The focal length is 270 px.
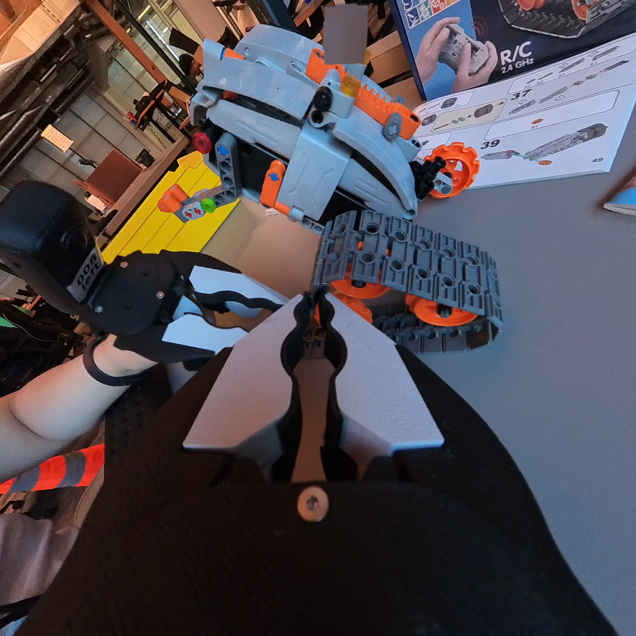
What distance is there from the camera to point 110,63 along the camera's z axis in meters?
4.990

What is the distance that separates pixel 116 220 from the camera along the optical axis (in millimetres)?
1342

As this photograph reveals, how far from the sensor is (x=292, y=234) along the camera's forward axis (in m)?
0.331

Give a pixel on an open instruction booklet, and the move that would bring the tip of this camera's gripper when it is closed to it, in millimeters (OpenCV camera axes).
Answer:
(533, 120), offset (158, -130, 41)

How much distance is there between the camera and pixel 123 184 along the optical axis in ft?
7.508

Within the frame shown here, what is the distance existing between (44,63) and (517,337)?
770.6cm

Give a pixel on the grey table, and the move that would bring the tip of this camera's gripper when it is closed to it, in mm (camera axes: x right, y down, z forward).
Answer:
[551,412], offset (101, 54, -39)

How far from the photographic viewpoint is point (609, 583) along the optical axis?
0.086 meters

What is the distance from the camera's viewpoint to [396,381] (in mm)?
81

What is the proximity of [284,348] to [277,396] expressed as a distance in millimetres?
21

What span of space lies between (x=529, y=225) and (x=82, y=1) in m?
7.610

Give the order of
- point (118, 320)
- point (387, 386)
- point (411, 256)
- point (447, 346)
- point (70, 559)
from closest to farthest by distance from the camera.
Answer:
point (70, 559) < point (387, 386) < point (411, 256) < point (447, 346) < point (118, 320)

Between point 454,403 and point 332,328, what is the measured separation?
0.049 metres

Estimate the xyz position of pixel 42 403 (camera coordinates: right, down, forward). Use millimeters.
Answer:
(-307, 95, 297)

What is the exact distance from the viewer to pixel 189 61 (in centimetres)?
281.4

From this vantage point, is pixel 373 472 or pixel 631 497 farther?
pixel 631 497

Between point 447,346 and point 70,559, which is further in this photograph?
point 447,346

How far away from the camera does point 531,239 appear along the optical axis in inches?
6.11

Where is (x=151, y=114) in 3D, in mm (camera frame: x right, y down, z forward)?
(-3035, -3711, 4856)
